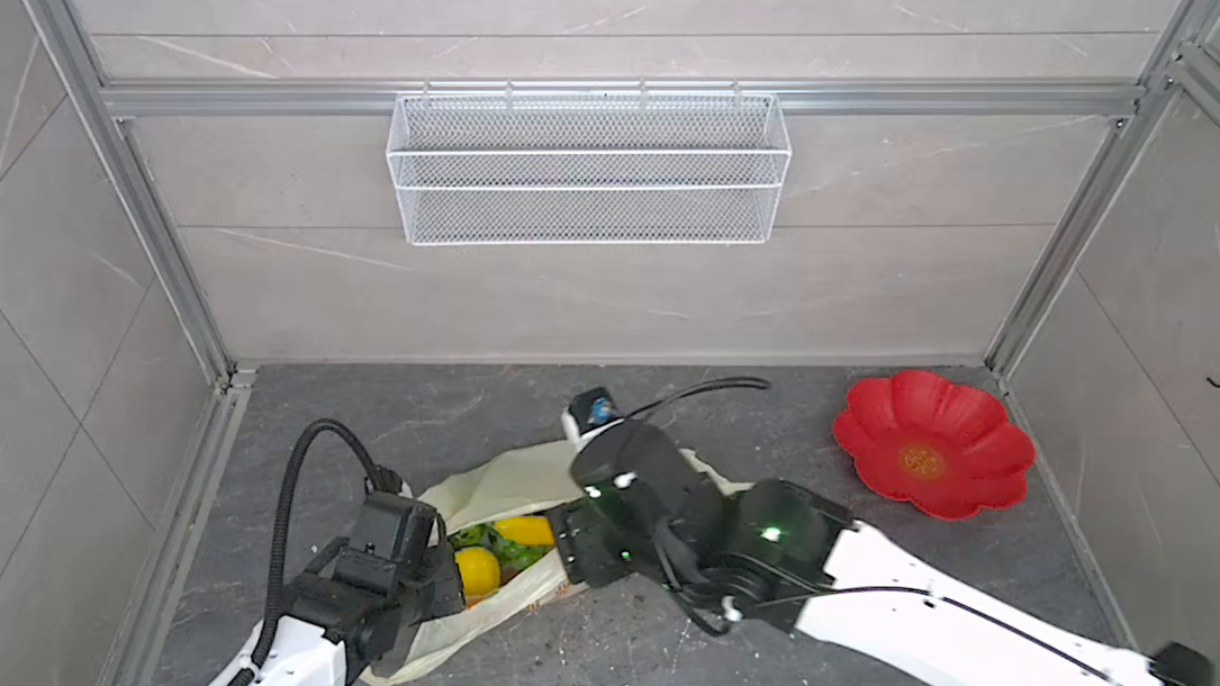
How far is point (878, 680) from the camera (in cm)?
91.9
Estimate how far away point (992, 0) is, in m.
0.873
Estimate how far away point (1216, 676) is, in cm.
44.1
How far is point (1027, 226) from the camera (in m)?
1.092
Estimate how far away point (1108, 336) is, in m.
1.039
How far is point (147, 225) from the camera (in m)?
1.043
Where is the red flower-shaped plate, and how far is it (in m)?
(925, 439), 1.145 m
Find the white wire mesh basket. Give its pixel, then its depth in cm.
(457, 181), 95.5 cm
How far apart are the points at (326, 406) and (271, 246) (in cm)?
23.4
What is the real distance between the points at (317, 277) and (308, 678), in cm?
74.0
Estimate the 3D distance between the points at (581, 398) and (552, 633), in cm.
42.3
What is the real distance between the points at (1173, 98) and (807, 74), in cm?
41.1
